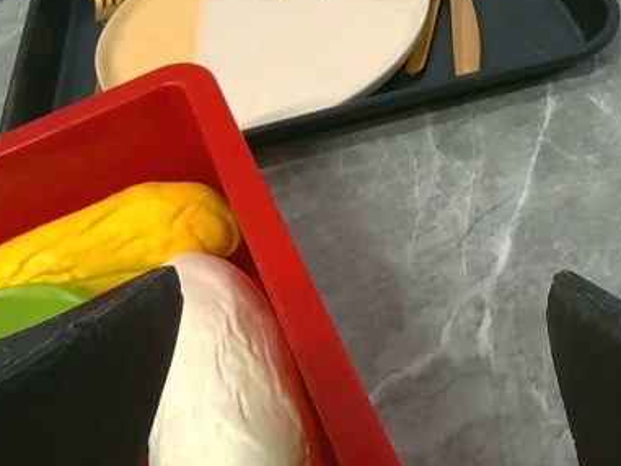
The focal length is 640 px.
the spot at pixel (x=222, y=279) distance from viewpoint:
238 mm
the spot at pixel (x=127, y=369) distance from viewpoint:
127 mm
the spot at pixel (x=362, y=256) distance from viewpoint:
292 mm
